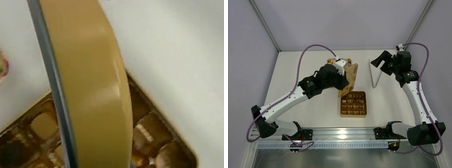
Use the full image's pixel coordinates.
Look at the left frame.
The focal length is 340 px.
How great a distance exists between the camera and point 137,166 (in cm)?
38.2

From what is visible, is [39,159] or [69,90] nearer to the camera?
[69,90]

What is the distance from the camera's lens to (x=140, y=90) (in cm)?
39.9

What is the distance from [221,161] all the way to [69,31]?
445 mm

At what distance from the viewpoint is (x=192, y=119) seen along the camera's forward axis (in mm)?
465

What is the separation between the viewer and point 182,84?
0.47 m

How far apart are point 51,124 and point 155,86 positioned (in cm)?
15.6

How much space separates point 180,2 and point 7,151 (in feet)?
1.05

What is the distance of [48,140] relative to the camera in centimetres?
37.4

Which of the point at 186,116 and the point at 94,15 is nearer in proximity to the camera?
the point at 94,15

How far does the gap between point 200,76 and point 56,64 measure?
0.45 m

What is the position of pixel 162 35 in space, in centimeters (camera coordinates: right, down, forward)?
(7.1, -6.7, 48.4)

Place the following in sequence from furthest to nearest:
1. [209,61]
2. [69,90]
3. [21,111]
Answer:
[209,61] → [21,111] → [69,90]

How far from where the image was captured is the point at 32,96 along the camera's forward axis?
41.6 centimetres

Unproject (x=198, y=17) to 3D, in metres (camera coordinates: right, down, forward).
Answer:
(0.126, -0.095, 0.508)

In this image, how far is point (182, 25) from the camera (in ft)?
1.63

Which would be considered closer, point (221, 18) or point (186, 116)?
point (186, 116)

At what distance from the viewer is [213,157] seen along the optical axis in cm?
46.0

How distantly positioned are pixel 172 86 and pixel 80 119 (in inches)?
16.37

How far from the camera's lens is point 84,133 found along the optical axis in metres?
0.06

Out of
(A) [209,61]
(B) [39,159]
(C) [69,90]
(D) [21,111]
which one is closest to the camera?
(C) [69,90]

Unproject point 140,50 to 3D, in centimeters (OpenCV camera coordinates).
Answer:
(4.0, -4.5, 47.0)

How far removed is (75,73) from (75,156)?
1.6 centimetres
